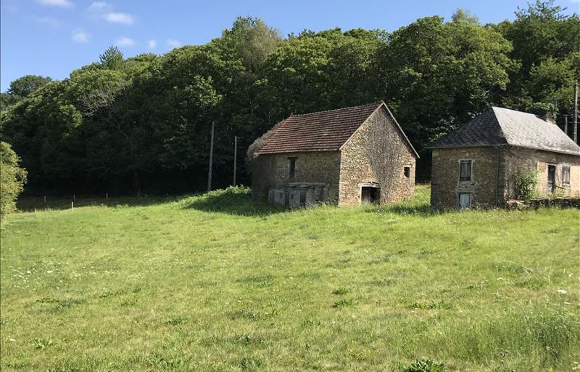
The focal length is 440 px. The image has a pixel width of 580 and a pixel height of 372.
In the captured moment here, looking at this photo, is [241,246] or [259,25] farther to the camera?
[259,25]

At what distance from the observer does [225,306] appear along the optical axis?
9.54m

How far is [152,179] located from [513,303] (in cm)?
4961

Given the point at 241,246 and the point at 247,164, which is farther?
the point at 247,164

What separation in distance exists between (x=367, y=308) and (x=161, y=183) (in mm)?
46853

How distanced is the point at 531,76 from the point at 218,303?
4159 cm

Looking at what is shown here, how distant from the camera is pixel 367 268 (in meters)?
12.3

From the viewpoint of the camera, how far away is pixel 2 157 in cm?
3070

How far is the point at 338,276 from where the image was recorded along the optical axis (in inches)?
454

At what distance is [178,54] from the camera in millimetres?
47781

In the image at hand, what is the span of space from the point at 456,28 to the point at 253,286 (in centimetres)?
3815

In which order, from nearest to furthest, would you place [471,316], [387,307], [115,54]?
1. [471,316]
2. [387,307]
3. [115,54]

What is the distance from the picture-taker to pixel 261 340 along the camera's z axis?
7000mm

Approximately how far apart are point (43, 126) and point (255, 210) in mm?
35866

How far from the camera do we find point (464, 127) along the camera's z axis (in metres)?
25.5

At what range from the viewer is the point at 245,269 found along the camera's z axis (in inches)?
535

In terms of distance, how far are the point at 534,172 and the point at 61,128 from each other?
46321 millimetres

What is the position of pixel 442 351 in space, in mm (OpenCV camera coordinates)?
(1959, 2120, 5688)

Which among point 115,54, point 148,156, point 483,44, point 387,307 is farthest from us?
point 115,54

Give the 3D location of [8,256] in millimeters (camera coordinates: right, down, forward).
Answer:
(-11589, 2919, 18250)

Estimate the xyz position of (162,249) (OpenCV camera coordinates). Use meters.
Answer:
(-5.27, 2.61, 18.39)

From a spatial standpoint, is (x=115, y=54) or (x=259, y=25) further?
(x=115, y=54)

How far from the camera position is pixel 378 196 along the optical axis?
96.4 feet
